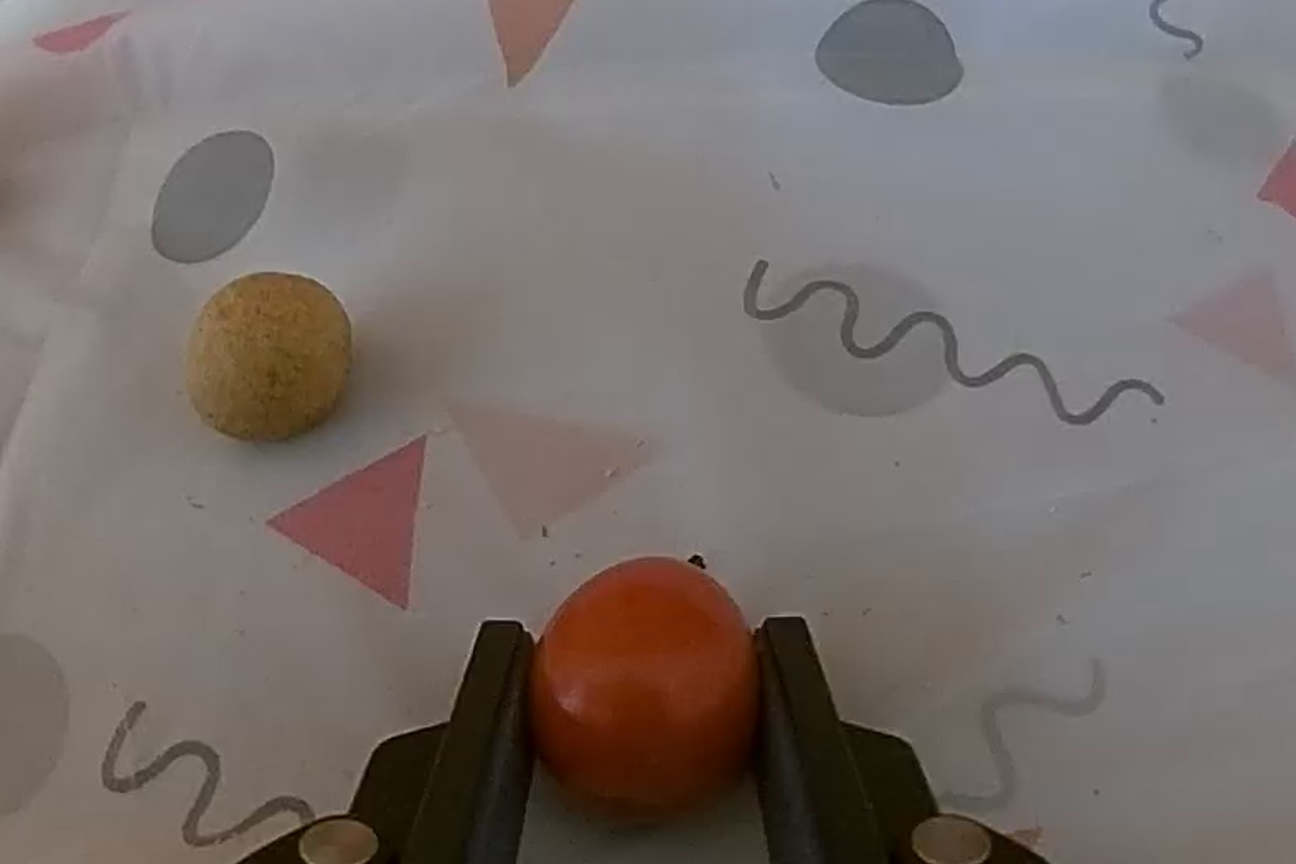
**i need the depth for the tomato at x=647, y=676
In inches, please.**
Approximately 3.9 in

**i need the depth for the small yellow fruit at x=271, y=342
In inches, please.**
Approximately 5.6 in

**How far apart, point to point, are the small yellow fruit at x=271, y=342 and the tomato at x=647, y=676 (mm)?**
Approximately 77 mm

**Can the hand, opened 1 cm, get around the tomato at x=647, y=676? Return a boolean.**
False

